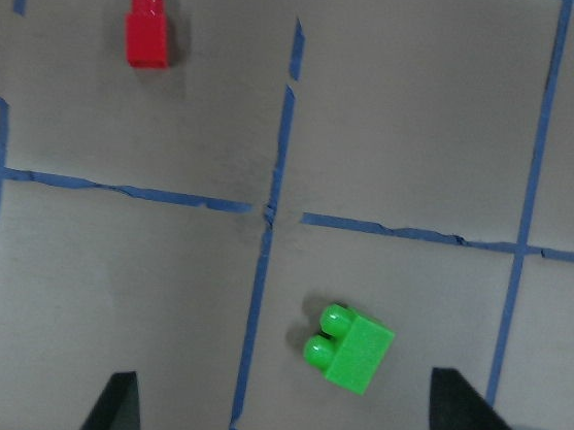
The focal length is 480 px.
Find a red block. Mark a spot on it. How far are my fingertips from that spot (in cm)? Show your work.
Where the fingertips would meet: pixel (281, 380), depth ~ 16.0 cm
Red block: pixel (146, 20), depth ~ 37.7 cm
Forward = object depth - fingertip depth = 37.7 - 16.0 = 21.7 cm
Right of the fingertips ~ -9.0 cm
Down from the fingertips ~ -20.6 cm
Straight-line distance = sqrt(forward**2 + right**2 + down**2) = sqrt(21.7**2 + (-9.0)**2 + (-20.6)**2) = 31.2 cm
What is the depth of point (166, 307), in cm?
43.0
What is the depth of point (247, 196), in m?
0.427
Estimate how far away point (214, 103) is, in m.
0.418
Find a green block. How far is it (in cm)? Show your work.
Pixel: (348, 357)
Edges: (329, 380), (364, 315)
Apparent size = sqrt((364 - 329)**2 + (380 - 315)**2) = 74 px
Actual size ~ 6.4 cm
Depth = focal length * actual size / apparent size = 480 * 6.4 / 74 = 41.5 cm
